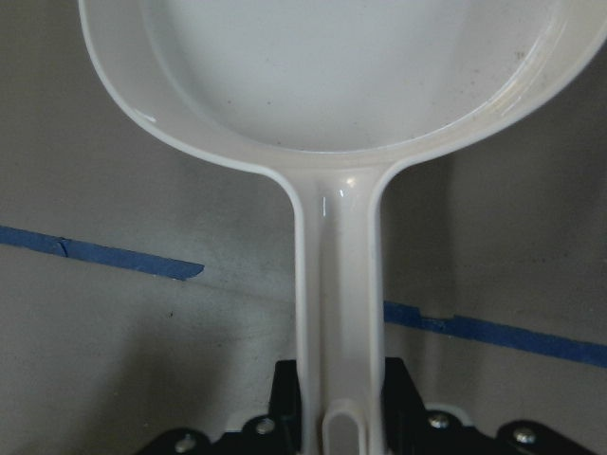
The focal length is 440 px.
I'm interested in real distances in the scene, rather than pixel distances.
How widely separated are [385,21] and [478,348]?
0.521 ft

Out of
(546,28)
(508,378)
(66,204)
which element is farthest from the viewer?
(66,204)

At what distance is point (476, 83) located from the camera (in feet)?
0.633

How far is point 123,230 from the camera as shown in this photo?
0.235 metres

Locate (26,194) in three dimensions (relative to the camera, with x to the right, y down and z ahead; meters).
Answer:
(-0.156, -0.018, 0.245)

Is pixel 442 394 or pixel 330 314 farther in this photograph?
pixel 442 394

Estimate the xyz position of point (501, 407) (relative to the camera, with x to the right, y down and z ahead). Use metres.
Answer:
(0.091, 0.084, 0.205)

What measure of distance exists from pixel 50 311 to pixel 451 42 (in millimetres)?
248

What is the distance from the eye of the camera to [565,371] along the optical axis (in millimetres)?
200

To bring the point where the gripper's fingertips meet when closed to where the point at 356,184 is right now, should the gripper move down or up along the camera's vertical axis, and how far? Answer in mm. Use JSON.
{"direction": "up", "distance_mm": 73}

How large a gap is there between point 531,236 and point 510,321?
0.133 feet

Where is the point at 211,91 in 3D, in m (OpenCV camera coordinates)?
(-0.044, -0.064, 0.208)

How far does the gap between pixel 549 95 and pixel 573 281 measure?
97 mm

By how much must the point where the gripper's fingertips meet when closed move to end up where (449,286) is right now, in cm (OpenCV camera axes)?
(5.6, -3.0, 4.8)

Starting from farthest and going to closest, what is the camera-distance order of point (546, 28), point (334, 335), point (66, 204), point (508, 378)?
1. point (66, 204)
2. point (508, 378)
3. point (546, 28)
4. point (334, 335)

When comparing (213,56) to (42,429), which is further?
(42,429)

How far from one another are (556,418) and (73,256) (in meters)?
0.255

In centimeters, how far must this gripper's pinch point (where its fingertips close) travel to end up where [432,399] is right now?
7.4

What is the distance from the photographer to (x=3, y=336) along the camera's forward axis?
0.248m

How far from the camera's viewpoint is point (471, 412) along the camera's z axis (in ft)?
0.680

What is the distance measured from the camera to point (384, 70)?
0.206m

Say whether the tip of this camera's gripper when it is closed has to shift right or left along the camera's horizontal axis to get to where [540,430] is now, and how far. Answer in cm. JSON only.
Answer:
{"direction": "right", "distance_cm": 4.4}

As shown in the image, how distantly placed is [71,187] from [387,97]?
0.174m

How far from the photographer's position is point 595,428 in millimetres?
199

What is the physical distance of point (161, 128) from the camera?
0.555 feet

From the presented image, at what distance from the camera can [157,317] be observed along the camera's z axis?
0.233 metres

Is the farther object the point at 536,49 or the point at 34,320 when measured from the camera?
the point at 34,320
